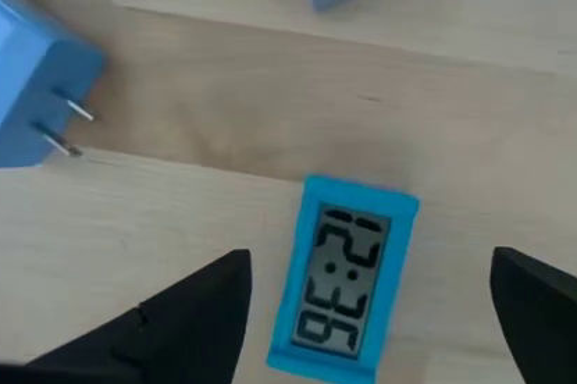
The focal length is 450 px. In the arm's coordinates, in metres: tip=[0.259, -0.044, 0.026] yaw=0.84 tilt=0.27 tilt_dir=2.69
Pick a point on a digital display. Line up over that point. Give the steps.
Digital display: pixel (352, 231)
Where the gripper would land: (374, 244)
Offset right in the image ~ -0.006 m
Offset up in the image ~ 0.004 m
Image right, in the arm's axes = (cos(yaw), sin(yaw)) = (cos(0.84), sin(0.84)) = (0.667, 0.745)
Image up, in the arm's axes = (-sin(yaw), cos(yaw)) = (-0.745, 0.667)
Move = offset right * image right + offset up * image up = -0.006 * (0.667, 0.745) + 0.004 * (-0.745, 0.667) = (-0.007, -0.002) m
Goal = tip + move = (0.259, -0.044) + (-0.007, -0.002) = (0.252, -0.046) m
Distance to move = sqrt((-0.007)**2 + (-0.002)**2) = 0.007 m
Already lined up (within 0.02 m)? 0.007 < 0.02, so yes
